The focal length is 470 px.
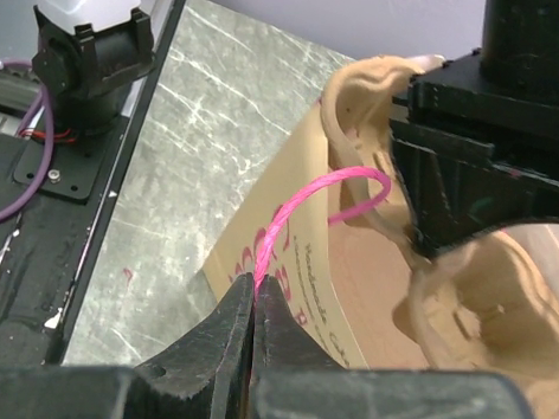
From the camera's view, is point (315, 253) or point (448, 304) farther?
point (448, 304)

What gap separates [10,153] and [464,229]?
0.414 meters

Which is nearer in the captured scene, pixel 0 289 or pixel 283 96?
pixel 0 289

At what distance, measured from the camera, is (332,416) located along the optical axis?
0.031 metres

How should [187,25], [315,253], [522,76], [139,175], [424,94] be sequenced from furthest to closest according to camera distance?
[187,25] > [139,175] > [315,253] > [424,94] > [522,76]

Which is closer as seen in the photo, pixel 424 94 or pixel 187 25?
pixel 424 94

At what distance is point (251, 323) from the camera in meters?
0.102

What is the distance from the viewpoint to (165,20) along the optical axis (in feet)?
1.957

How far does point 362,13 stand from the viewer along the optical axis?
68.3 centimetres

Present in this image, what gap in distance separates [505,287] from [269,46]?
1.594 ft

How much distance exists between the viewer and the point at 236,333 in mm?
94

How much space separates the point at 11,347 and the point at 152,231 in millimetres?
158

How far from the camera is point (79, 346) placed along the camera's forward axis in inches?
15.27

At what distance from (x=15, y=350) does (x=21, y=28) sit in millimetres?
349

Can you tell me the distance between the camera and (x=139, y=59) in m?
0.401

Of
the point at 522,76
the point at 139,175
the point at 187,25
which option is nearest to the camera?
the point at 522,76

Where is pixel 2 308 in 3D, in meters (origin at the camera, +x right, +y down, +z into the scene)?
(-0.230, 0.082, 0.377)

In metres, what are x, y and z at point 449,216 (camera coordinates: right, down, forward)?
(0.076, 0.003, 0.210)

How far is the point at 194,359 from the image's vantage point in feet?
0.261

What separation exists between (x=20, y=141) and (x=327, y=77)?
40.1 cm

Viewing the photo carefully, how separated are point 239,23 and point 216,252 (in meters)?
0.385

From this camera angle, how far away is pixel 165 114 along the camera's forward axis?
53.2 cm

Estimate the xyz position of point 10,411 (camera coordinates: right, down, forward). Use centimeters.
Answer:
(-1.9, 1.4, 3.1)
